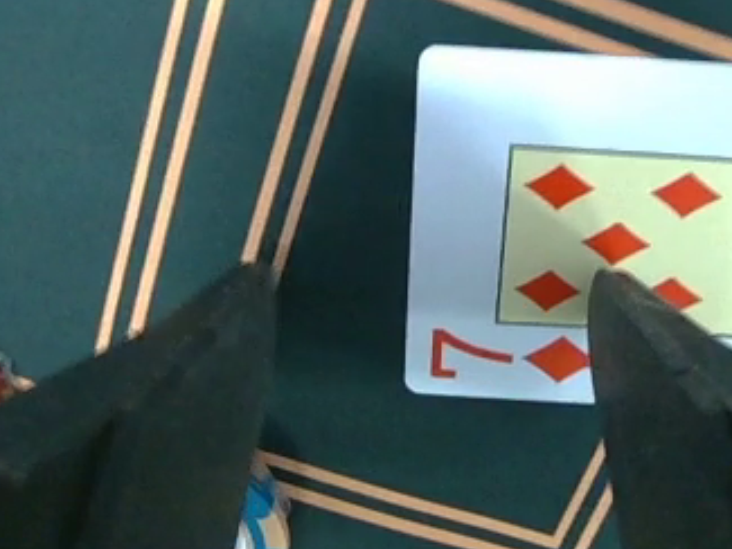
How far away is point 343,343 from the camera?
0.522 ft

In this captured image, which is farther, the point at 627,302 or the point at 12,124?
the point at 12,124

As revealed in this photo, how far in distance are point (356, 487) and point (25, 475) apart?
0.111 metres

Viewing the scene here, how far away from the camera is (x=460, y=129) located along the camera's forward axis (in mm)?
138

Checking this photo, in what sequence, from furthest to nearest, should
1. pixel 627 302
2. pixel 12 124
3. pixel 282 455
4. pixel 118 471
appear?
pixel 282 455 > pixel 12 124 > pixel 627 302 > pixel 118 471

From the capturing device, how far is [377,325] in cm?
15.6

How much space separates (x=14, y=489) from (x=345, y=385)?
0.327 feet

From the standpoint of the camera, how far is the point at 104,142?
0.481 feet

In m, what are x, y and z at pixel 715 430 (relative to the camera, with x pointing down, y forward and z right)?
(0.015, 0.085, 0.034)

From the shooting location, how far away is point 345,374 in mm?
162

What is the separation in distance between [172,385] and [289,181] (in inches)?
2.13

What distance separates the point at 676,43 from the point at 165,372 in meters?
0.086

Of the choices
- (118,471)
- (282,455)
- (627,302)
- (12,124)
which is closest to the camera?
(118,471)

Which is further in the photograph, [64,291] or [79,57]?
[64,291]

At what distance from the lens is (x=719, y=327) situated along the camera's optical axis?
0.488ft

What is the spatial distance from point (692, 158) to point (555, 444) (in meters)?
0.059

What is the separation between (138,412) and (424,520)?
9.8 cm

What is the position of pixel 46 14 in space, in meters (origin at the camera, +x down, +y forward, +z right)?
(-0.040, 0.138, -0.049)

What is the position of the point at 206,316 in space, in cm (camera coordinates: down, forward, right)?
(0.5, 12.0, -2.1)

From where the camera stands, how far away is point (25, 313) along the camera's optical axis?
0.537 ft

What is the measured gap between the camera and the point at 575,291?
149 millimetres

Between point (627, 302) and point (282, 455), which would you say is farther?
point (282, 455)

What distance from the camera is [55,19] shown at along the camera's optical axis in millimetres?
138
